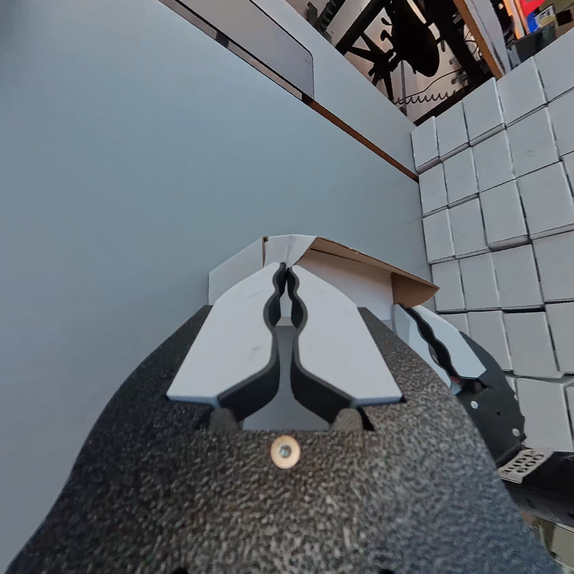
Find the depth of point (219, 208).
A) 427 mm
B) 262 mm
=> B
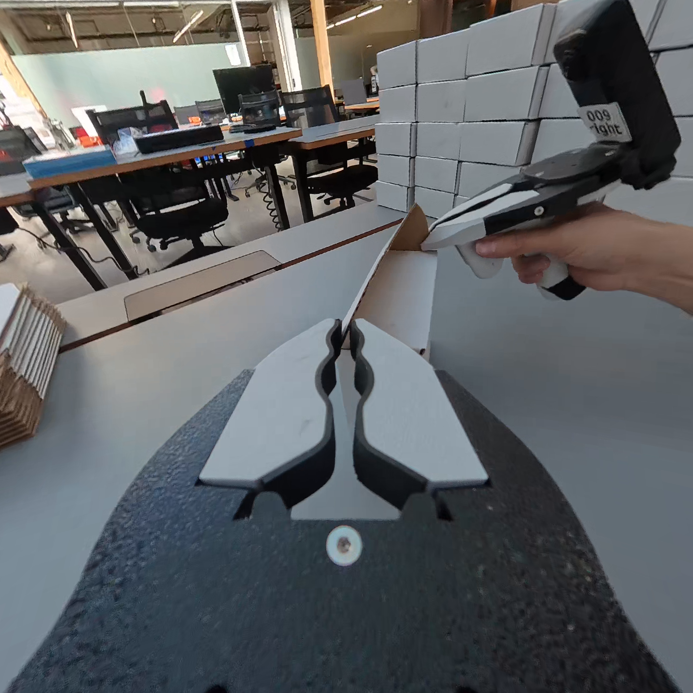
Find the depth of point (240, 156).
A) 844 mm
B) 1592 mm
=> B
